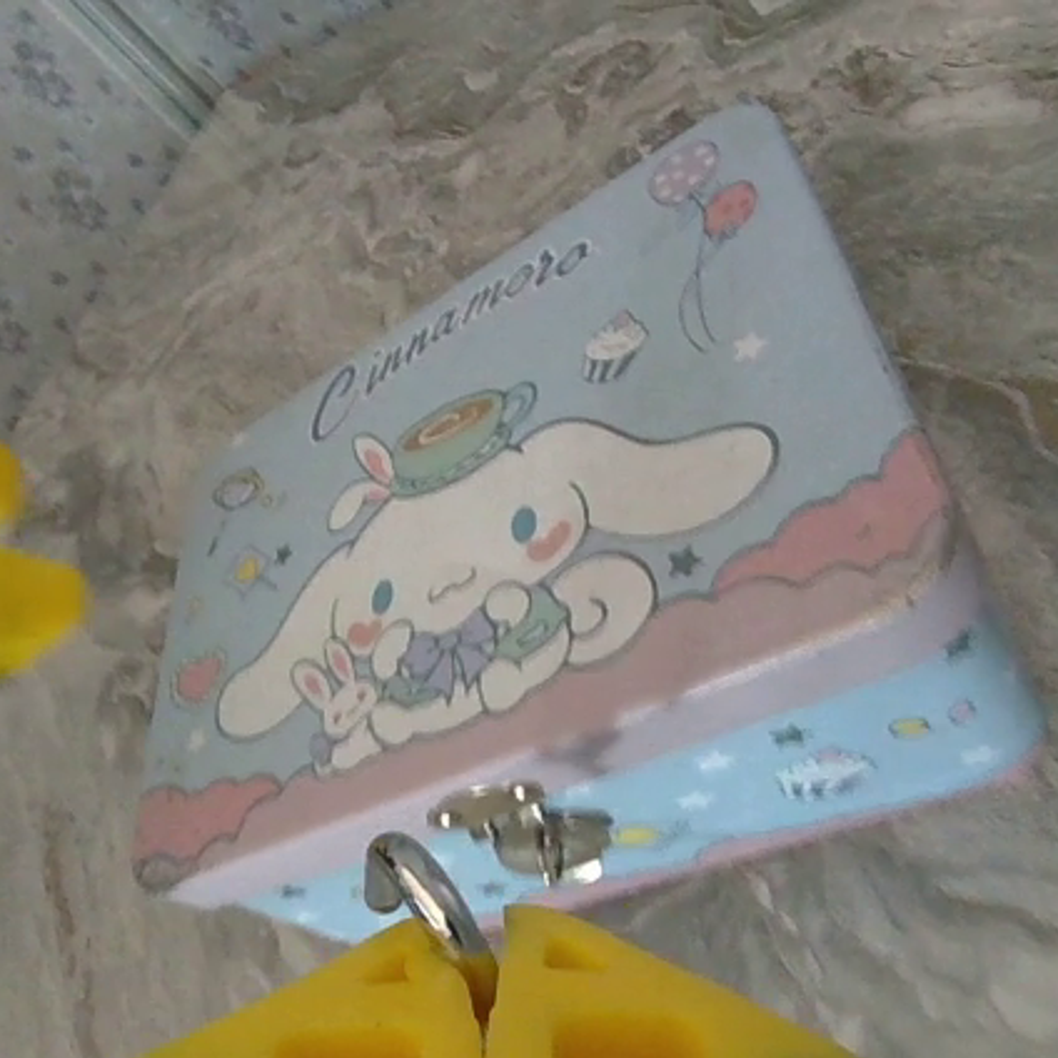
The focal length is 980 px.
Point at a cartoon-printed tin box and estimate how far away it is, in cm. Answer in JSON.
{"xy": [605, 555], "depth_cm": 16.4}
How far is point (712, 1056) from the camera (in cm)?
6.6
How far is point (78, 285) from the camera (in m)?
0.741
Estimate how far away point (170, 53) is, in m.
0.739
